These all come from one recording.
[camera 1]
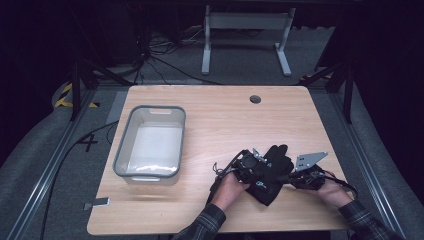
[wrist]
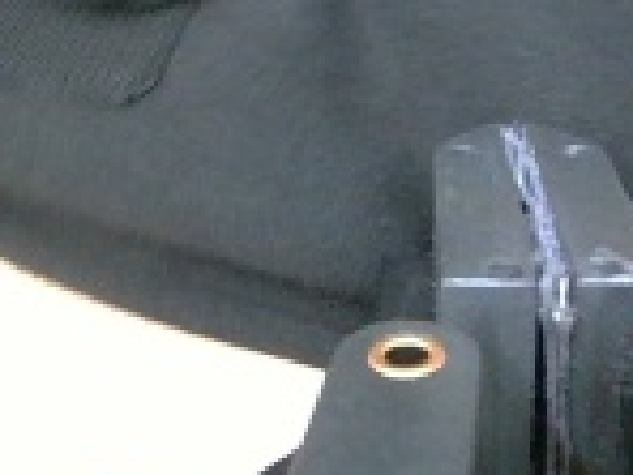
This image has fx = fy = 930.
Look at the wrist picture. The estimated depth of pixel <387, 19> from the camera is 5 inches.
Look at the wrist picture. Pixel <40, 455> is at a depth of 5 inches.
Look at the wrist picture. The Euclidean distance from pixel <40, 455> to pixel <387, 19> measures 3 inches.
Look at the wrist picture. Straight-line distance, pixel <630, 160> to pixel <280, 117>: 2 inches.
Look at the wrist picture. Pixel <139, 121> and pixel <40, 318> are 1 inch apart.
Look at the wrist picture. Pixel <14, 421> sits 5 inches from the camera.
